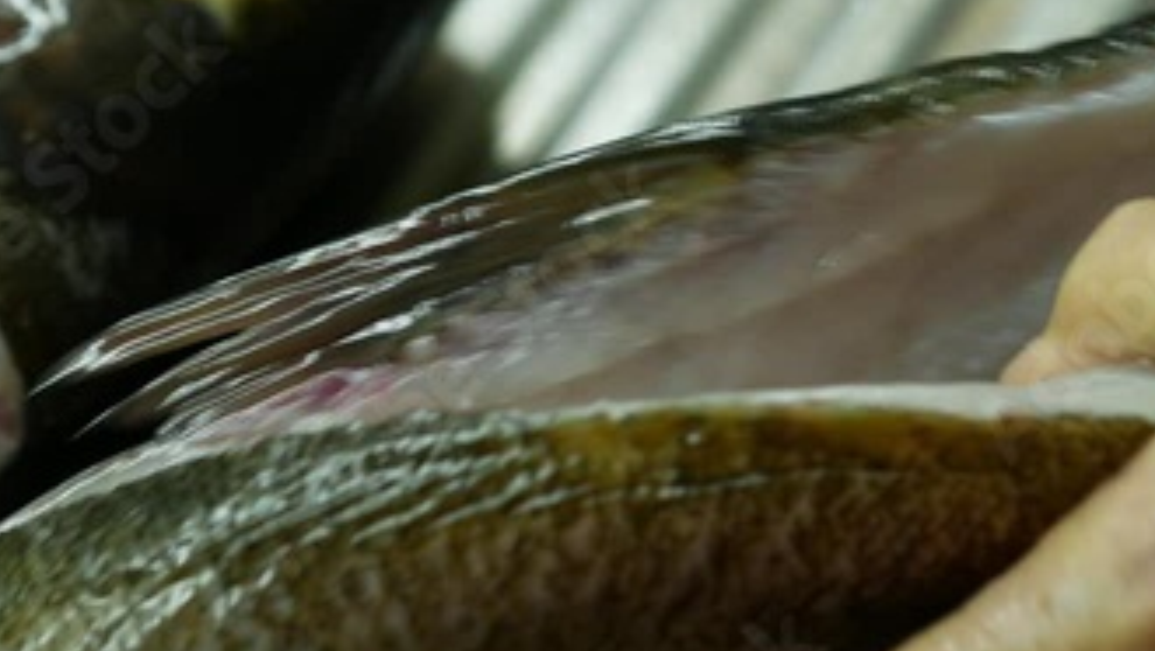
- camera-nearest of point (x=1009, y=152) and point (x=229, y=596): Point (x=229, y=596).
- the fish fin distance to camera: 44.8 centimeters.
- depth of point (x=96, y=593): 41.5 centimeters.
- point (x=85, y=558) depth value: 42.1 centimeters.
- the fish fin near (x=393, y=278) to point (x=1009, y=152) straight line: 10.5 centimeters.
